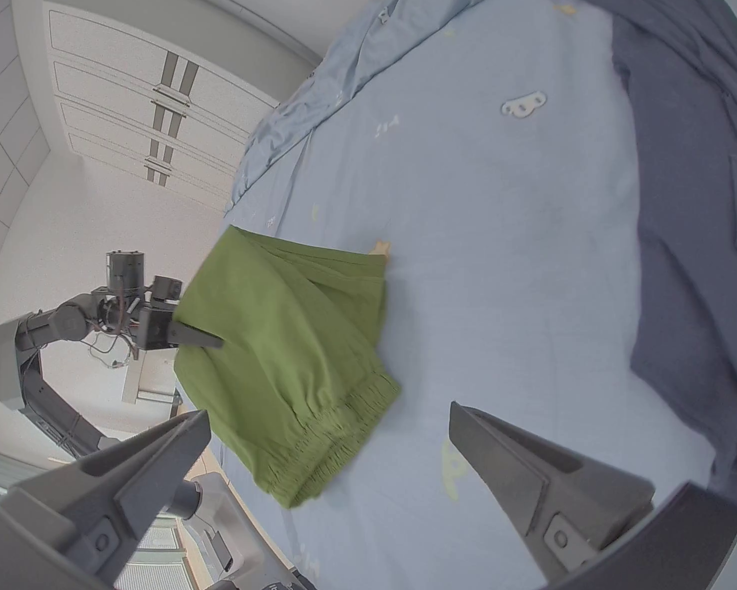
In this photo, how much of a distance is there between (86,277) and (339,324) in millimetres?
3351

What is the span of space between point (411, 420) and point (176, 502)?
0.51 metres

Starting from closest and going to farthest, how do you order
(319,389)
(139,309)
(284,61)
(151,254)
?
(319,389) → (139,309) → (284,61) → (151,254)

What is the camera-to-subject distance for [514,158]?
0.730 ft

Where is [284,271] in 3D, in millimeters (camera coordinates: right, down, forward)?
(-84, -24, 251)

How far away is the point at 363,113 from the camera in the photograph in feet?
1.51

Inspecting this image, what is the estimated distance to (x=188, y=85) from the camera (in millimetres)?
910

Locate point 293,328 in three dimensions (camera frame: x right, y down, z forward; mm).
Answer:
(-69, 32, 233)

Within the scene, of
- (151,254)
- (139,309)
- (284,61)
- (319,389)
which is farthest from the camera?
(151,254)

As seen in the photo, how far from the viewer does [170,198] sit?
201.3cm

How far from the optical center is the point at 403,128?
35.6 centimetres

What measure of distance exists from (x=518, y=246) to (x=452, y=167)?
0.13 metres

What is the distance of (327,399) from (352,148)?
1.414 ft

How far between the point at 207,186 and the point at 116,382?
9.047 feet

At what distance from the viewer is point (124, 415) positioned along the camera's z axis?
2.24 m

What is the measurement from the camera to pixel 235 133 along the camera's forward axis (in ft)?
4.25

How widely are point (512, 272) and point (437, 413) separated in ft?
0.43

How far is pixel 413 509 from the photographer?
0.19 metres

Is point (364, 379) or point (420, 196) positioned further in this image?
point (420, 196)

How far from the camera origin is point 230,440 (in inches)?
9.34

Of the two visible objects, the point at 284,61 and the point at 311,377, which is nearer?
the point at 311,377

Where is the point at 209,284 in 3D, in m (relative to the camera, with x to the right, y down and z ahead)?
(-0.183, -0.011, 0.264)

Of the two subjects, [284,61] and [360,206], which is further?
[284,61]
